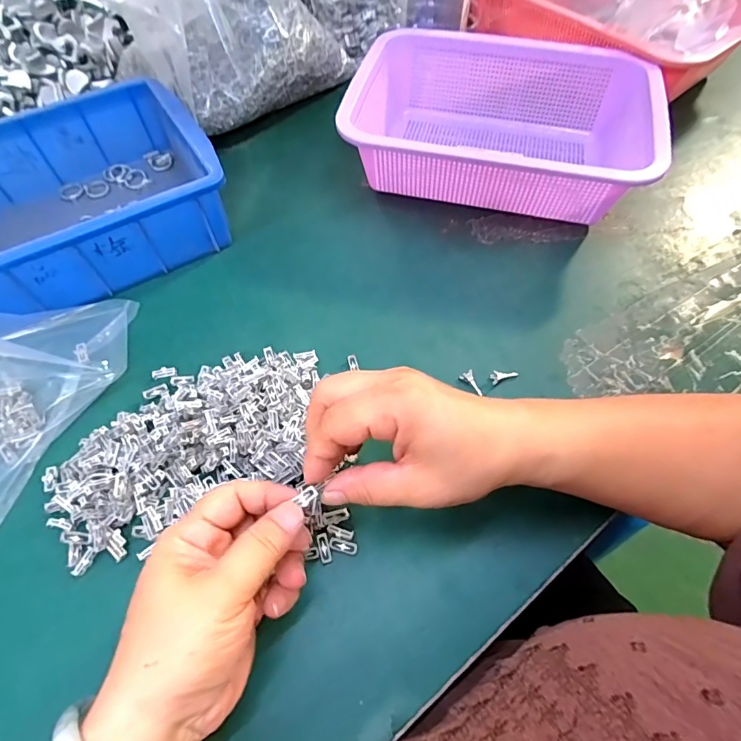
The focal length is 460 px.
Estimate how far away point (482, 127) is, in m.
0.391
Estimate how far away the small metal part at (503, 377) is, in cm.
33.4
